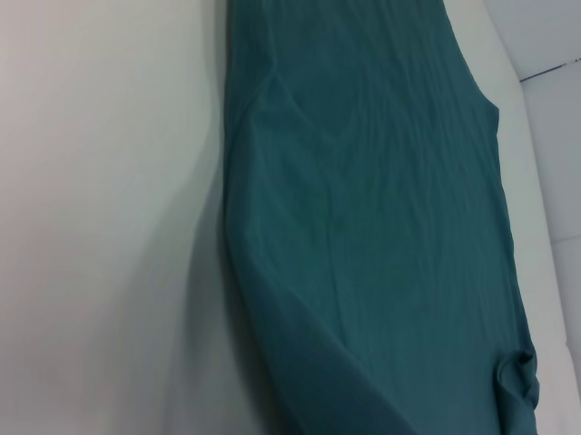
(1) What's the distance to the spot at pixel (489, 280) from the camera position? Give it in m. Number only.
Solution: 0.572
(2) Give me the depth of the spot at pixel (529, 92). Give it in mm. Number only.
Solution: 1151
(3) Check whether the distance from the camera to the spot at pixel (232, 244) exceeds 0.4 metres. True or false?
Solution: False.
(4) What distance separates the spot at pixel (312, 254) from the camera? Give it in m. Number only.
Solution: 0.288
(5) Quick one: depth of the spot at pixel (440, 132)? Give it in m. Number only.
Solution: 0.562
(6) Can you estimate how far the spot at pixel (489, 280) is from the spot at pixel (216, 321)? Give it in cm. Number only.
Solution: 42.7
